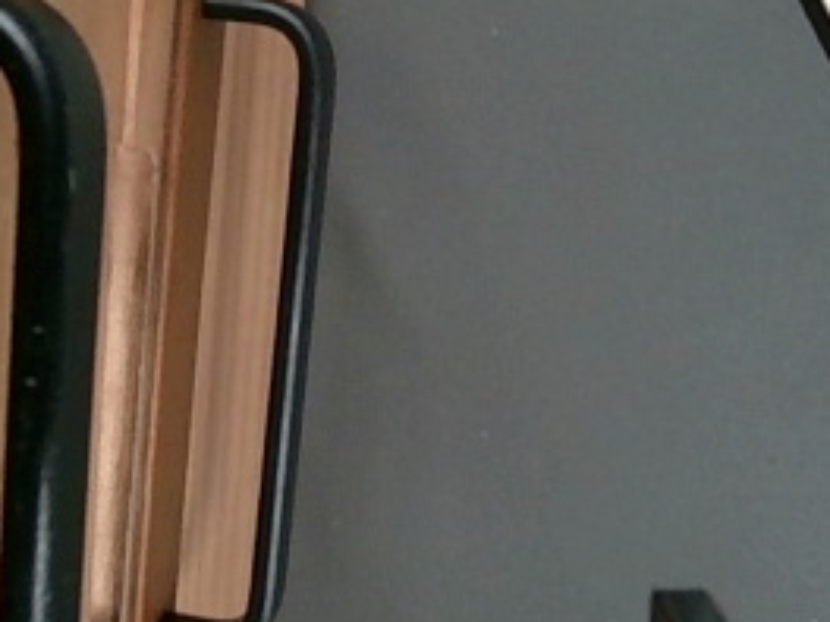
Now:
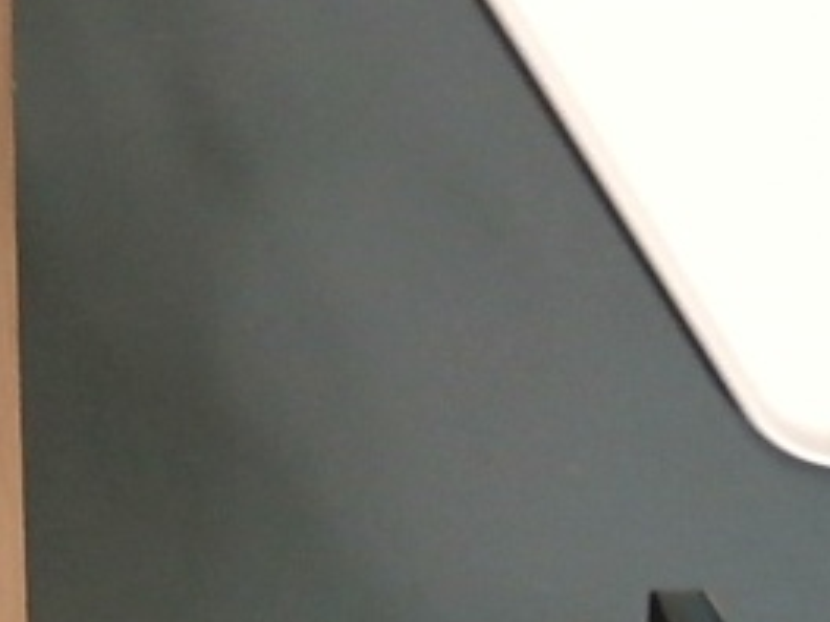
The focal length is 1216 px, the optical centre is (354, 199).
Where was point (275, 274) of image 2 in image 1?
[582, 261]
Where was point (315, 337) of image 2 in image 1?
[615, 324]
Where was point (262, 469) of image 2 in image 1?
[546, 444]
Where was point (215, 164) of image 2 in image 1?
[536, 152]
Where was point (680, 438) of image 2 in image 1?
out of view
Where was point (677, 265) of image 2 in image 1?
out of view
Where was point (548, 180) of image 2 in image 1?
out of view
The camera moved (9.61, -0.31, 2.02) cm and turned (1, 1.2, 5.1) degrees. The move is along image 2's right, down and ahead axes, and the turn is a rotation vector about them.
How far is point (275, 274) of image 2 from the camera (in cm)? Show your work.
Match in image 1: (582, 261)
Lens distortion: small
Corrected for the turn = (582, 261) rotated by (-1, -1.2, -5.1) degrees = (561, 263)
Parallax in x = 561 − 275 = 286 px
Pixels from centre = 561 − 354 = 207 px
Depth = (focal length × move right − pixels from centre × move ahead) ÷ parallax = (1216 × 9.61 − 207 × 2.02) ÷ 286 = (11685.76 − 418.14) ÷ 286 = 11267.62 ÷ 286 = 39.4 cm
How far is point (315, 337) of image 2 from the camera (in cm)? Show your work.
Match in image 1: (615, 324)
Lens distortion: small
Corrected for the turn = (615, 324) rotated by (-1, -1.2, -5.1) degrees = (600, 322)
Parallax in x = 600 − 315 = 285 px
Pixels from centre = 600 − 354 = 246 px
Depth = (focal length × move right − pixels from centre × move ahead) ÷ parallax = (1216 × 9.61 − 246 × 2.02) ÷ 285 = (11685.76 − 496.92) ÷ 285 = 11188.84 ÷ 285 = 39.3 cm
